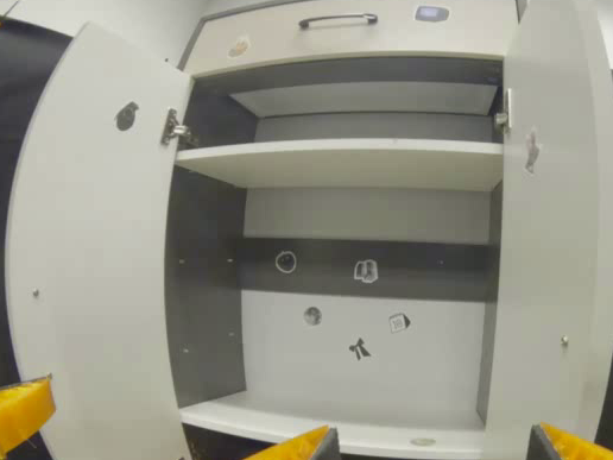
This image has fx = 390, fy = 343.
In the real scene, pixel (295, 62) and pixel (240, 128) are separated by 0.27 m, point to point.
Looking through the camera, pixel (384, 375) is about 0.69 m away.
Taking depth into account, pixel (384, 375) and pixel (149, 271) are 0.49 m apart.
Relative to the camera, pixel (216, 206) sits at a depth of 0.70 m.
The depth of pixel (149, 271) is 0.50 m.
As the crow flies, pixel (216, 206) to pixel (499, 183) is 0.49 m.
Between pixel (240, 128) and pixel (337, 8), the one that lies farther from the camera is pixel (240, 128).
